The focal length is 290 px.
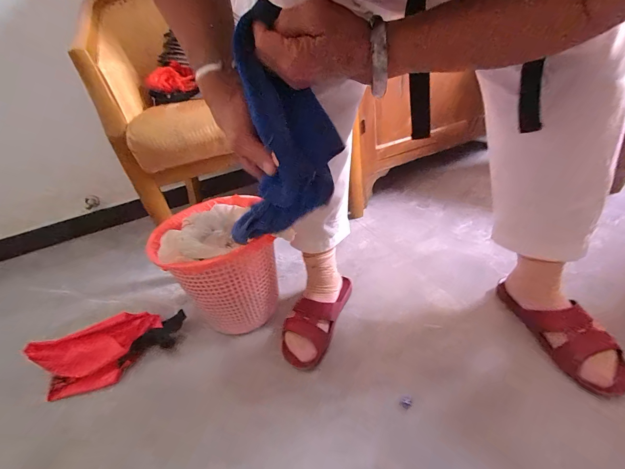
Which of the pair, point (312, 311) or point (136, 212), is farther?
point (136, 212)

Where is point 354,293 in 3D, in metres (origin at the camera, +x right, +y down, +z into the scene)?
(0.101, 0.142, 0.704)

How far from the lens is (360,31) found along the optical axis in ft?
0.880

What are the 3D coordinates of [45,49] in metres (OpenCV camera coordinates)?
(-0.874, -0.605, 0.958)

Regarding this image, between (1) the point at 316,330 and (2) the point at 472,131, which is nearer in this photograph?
(1) the point at 316,330

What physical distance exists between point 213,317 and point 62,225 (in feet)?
3.073

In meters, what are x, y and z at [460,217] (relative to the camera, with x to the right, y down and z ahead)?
(0.460, -0.054, 0.912)

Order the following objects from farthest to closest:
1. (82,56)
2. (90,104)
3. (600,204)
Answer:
(90,104) > (82,56) > (600,204)

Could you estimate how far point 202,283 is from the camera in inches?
21.11

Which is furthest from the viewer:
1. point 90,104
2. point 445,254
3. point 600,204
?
point 90,104

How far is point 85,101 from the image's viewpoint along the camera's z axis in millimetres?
1150

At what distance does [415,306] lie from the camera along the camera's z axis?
2.190ft

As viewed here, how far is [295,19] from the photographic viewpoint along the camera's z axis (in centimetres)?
25.9

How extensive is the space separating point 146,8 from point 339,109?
0.926 m

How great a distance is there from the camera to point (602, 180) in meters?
0.391

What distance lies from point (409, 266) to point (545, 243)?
35.5cm

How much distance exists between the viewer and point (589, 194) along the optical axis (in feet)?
1.312

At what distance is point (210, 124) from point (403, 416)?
683mm

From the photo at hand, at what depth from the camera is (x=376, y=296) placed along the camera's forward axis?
0.698m

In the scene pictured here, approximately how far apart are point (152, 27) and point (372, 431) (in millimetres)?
1210

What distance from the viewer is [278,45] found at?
0.269 metres

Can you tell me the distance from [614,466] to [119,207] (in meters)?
1.551

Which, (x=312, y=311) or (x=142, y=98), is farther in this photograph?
(x=142, y=98)
